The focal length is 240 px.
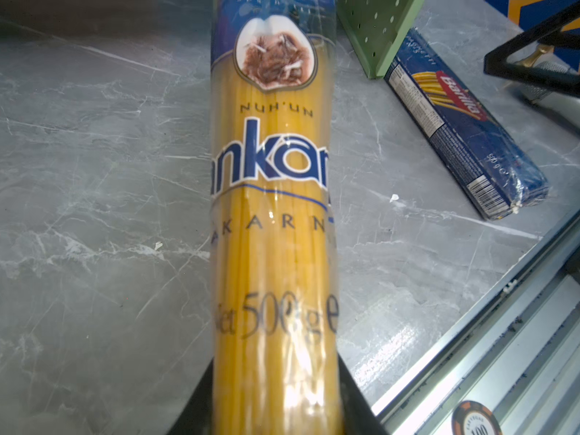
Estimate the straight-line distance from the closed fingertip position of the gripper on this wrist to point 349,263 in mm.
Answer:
159

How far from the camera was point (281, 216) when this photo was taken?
6.8cm

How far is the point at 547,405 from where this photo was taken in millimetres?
227

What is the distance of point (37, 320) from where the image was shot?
17.9 centimetres

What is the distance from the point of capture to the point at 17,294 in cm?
18.2

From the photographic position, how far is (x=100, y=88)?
26.7 centimetres

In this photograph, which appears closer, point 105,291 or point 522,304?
point 105,291

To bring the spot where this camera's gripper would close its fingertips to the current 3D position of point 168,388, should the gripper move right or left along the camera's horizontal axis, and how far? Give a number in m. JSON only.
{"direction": "left", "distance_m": 0.086}

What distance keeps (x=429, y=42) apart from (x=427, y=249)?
345 millimetres

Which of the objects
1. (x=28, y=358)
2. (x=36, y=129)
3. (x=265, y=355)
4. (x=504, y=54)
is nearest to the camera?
(x=265, y=355)

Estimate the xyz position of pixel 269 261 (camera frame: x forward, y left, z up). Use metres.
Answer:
(0.063, 0.006, -0.011)

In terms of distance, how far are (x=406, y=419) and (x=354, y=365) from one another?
5.4cm

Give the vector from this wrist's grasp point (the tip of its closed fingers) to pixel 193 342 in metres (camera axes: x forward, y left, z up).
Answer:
(0.098, 0.072, -0.044)

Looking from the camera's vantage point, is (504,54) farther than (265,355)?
Yes

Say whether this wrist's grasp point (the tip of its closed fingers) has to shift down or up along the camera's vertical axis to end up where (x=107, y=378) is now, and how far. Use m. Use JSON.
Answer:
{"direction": "down", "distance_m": 0.062}

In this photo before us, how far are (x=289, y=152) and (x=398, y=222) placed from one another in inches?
8.81

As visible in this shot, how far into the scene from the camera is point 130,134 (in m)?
0.252

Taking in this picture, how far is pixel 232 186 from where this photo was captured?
0.241 ft

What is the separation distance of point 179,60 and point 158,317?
289mm

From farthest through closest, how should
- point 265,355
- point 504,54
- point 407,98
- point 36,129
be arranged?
point 407,98 → point 36,129 → point 504,54 → point 265,355

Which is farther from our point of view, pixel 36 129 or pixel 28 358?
pixel 36 129

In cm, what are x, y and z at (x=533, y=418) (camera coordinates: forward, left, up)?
(22.1, -20.5, -15.8)

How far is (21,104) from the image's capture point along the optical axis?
0.795 ft

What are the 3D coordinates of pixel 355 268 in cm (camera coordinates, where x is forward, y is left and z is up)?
(24.0, -6.2, -4.6)

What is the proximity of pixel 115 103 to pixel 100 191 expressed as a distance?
0.106 meters

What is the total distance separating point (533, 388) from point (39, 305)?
1.385 ft

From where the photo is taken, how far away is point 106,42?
294 mm
